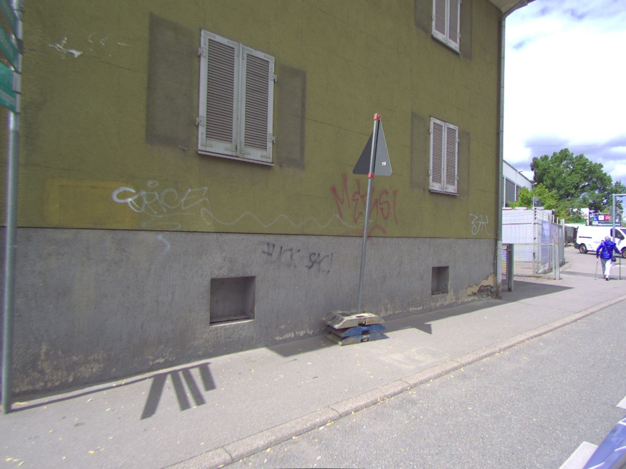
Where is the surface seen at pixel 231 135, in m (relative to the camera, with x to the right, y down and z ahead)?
(-0.95, -1.11, 4.52)

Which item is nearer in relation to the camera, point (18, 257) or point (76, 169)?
point (18, 257)

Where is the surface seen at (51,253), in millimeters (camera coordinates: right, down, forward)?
(-2293, 157, 3452)

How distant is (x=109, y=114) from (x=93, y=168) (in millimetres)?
527

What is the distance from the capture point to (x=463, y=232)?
784cm

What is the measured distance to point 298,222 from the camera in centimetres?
516

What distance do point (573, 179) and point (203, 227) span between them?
79881 millimetres

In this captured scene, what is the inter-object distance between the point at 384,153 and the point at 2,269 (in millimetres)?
5019

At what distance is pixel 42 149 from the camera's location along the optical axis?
3.38 meters

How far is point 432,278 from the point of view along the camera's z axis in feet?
23.5

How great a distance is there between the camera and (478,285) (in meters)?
8.26

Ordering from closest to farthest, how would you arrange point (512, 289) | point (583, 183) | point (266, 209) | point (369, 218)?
point (266, 209) → point (369, 218) → point (512, 289) → point (583, 183)

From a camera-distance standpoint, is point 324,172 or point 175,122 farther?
point 324,172

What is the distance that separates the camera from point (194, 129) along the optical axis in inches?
168

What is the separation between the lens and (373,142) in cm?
532

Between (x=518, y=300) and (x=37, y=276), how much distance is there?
8.68 m

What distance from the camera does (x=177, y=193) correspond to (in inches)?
163

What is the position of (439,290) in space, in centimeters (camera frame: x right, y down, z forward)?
(249, 105, 757)

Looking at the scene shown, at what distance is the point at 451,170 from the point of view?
748 centimetres

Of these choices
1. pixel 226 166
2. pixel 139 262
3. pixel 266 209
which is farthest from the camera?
pixel 266 209

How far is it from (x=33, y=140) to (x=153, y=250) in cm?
136

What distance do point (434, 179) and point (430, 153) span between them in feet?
1.52

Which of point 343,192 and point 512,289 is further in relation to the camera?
point 512,289
